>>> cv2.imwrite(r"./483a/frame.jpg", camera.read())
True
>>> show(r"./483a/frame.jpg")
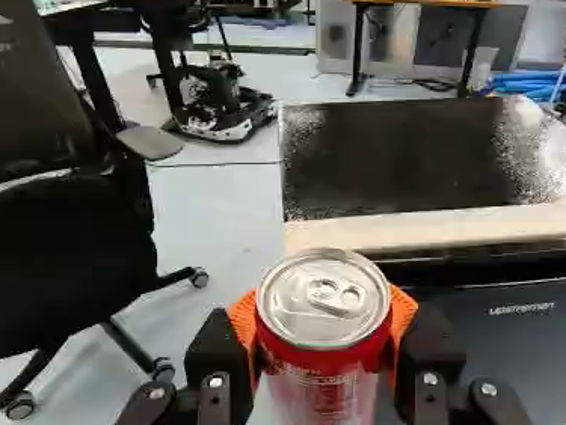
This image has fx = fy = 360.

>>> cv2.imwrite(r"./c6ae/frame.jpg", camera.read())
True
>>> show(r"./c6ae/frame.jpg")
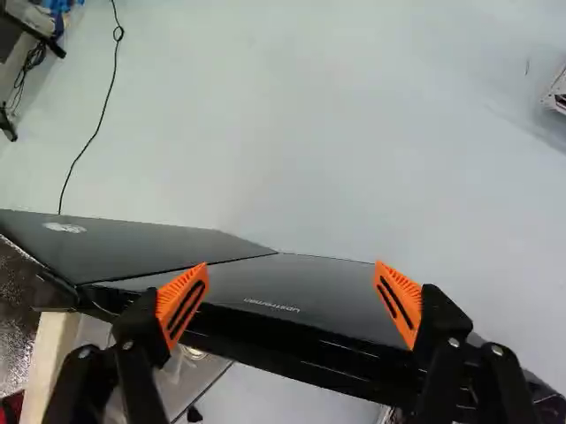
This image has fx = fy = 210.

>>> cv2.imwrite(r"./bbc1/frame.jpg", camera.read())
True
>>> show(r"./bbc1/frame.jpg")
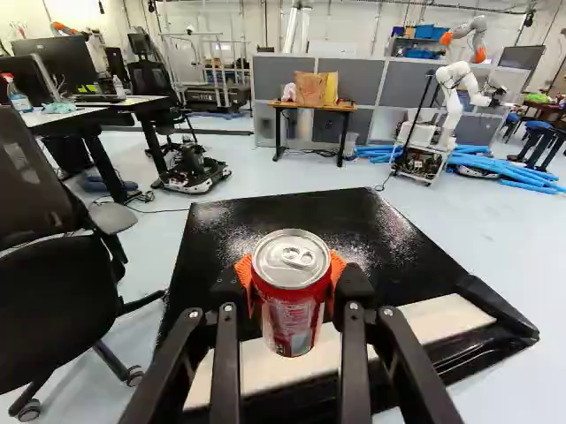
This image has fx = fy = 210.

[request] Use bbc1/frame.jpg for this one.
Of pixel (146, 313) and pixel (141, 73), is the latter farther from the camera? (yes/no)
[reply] Yes.
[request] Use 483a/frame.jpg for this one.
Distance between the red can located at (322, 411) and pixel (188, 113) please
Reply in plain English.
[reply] Looks like 251.6 centimetres.
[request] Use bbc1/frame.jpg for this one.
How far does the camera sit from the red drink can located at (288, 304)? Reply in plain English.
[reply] It's roughly 13.7 centimetres from the lens.
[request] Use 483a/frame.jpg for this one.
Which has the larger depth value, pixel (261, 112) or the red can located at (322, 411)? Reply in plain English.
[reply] Pixel (261, 112) is farther.
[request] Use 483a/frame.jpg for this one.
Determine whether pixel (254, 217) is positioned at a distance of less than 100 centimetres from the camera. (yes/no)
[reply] No.
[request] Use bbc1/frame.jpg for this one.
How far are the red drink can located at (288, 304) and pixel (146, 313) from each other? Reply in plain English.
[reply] Just about 129.6 centimetres.
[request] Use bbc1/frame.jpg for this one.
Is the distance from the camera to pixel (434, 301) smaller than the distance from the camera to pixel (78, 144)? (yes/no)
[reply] Yes.
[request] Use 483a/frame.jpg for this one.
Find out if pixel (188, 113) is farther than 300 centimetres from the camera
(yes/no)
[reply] No.
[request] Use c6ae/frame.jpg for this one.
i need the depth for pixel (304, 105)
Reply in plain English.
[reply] Somewhere near 108.1 centimetres.
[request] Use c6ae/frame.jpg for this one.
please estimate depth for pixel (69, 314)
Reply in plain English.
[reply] Roughly 26.3 centimetres from the viewpoint.
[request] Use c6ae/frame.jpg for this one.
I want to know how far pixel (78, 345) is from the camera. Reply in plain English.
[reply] 27.8 centimetres.
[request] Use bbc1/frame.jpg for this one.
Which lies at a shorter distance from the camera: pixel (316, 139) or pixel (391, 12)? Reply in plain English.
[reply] Pixel (316, 139) is in front.
